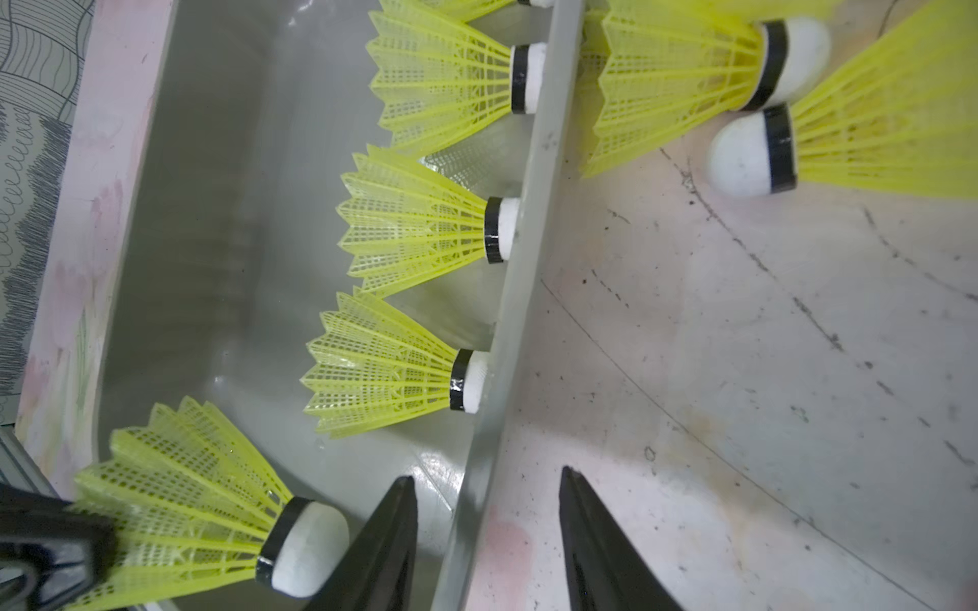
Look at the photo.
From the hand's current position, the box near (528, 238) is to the right.
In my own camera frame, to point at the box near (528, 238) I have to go up.
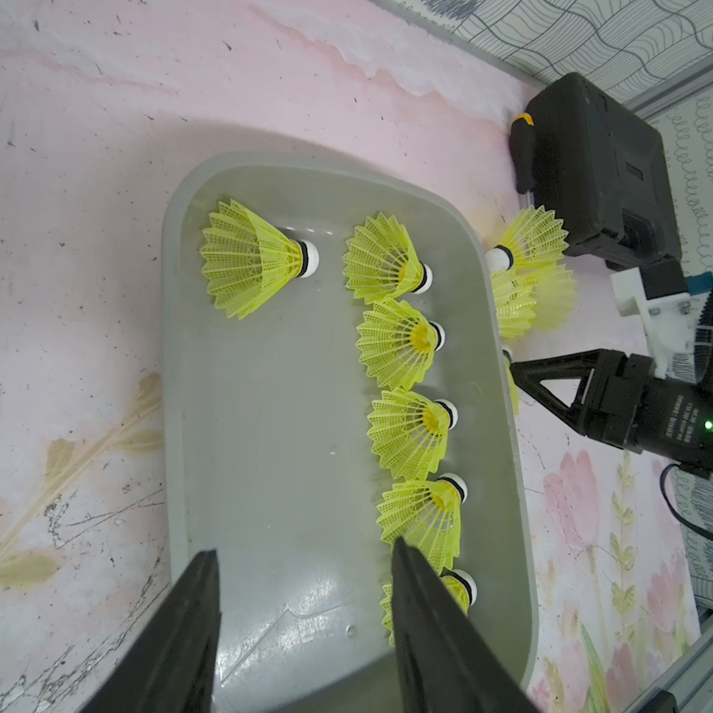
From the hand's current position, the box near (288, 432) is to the left.
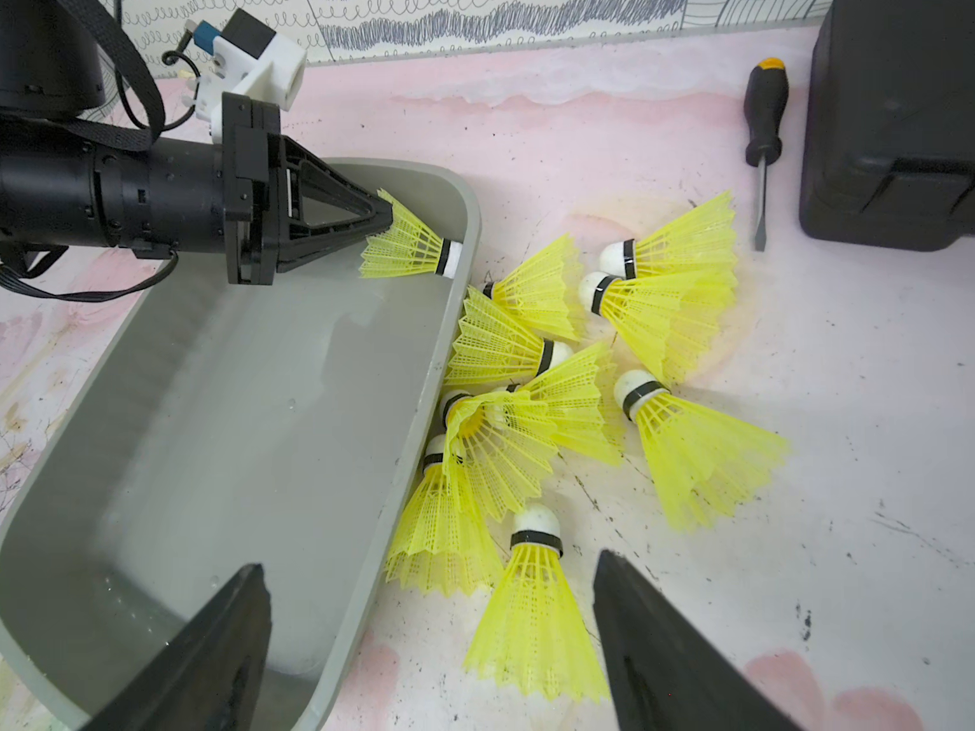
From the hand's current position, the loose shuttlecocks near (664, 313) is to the right.
